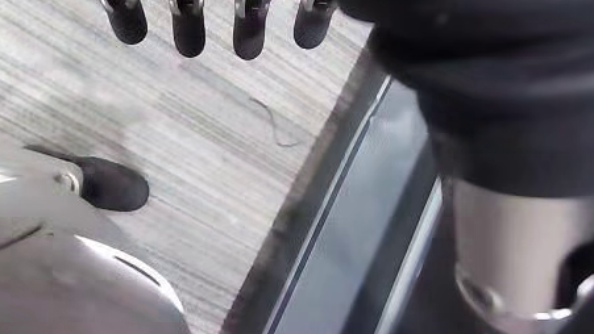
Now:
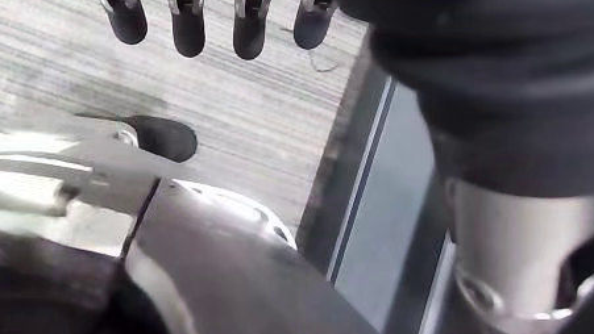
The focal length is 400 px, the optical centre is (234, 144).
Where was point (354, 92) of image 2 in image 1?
[311, 170]
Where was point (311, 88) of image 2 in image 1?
[270, 160]
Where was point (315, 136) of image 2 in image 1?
[266, 207]
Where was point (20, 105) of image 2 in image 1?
out of view
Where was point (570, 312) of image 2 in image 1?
on the gripper
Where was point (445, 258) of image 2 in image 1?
out of view
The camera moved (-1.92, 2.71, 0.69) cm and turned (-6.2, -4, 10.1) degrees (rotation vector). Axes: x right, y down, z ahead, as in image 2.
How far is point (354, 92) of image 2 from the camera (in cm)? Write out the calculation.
In image 1: (311, 170)
Lens distortion: small
Without the rotation = (311, 170) rotated by (6.2, 4, -10.1) degrees = (340, 110)
Parallax in y = 110 - 92 = 18 px
Pixels from centre = 110 - 144 = -34 px
Depth = (focal length × move down - pixels from centre × move ahead) / parallax = (400 × 2.71 - (-34) × 0.69) / 18 = (1084 - (-23.46)) / 18 = 1107.46 / 18 = 61.5 cm
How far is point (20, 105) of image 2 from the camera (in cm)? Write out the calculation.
In image 1: out of view, so can't triangulate
Depth ≈ 51.5 cm
